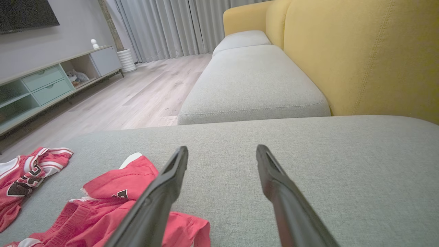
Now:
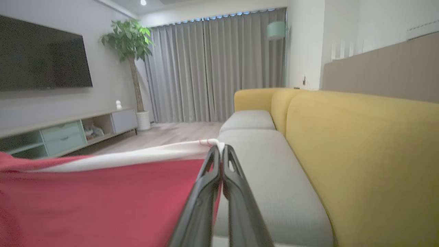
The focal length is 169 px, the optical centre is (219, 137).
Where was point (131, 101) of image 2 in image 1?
[107, 38]
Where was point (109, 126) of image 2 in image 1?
[92, 69]
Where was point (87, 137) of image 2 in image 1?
[73, 83]
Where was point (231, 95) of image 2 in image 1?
[219, 20]
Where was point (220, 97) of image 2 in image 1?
[207, 23]
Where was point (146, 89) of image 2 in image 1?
[120, 23]
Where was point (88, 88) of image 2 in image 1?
[55, 27]
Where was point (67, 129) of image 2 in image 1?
[48, 75]
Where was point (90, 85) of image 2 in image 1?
[57, 23]
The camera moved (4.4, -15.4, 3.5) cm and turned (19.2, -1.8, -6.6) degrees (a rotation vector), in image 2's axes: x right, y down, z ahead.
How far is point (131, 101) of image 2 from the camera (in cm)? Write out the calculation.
Same point in image 1: (107, 38)
Lens distortion: small
With the camera's turn undone = (107, 38) rotated by (-19.2, 1.8, 6.6) degrees = (135, 95)
Shift in y = 95 − 101 = -6 px, too small to triangulate
Depth by eye ≈ 334.9 cm
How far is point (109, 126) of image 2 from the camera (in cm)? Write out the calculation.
Same point in image 1: (92, 69)
Lens distortion: small
With the camera's turn undone = (92, 69) rotated by (-19.2, 1.8, 6.6) degrees = (115, 118)
Shift in y = 118 − 126 = -8 px, too small to triangulate
Depth by eye ≈ 255.9 cm
